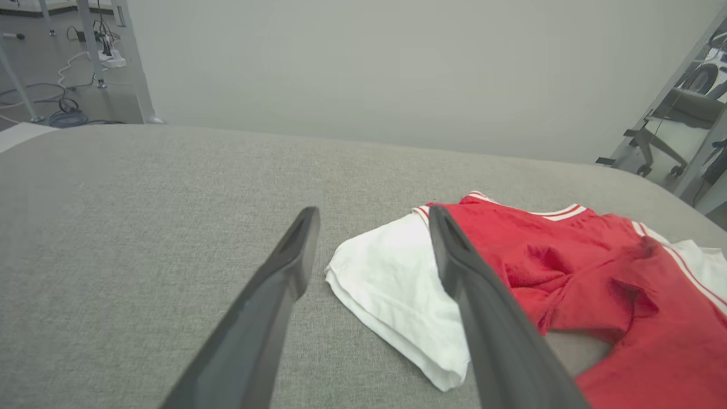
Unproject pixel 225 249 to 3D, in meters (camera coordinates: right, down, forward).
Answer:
(-0.109, 0.043, 0.218)

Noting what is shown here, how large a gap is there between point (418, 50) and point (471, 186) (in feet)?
1.11

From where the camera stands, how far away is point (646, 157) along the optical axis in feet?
4.96

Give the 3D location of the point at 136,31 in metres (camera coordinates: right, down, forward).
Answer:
(-0.418, -0.302, 0.489)

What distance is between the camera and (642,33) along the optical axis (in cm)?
55.4

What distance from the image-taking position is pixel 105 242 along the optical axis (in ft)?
0.68

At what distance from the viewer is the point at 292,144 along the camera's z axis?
1.236 ft

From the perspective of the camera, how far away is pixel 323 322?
188 mm

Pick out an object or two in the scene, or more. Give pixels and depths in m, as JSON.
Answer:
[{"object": "garment", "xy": [568, 267], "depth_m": 0.234}]

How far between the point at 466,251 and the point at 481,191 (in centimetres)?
29.6

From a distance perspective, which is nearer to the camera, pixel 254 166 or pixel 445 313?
pixel 445 313

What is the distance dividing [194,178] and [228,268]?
125 millimetres

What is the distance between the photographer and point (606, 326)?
20.2 cm

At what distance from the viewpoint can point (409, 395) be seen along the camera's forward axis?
0.543 ft

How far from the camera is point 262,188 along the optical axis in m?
0.28

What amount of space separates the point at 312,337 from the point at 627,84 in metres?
0.88

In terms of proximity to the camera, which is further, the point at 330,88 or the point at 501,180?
the point at 330,88

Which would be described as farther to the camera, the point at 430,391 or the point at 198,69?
the point at 198,69
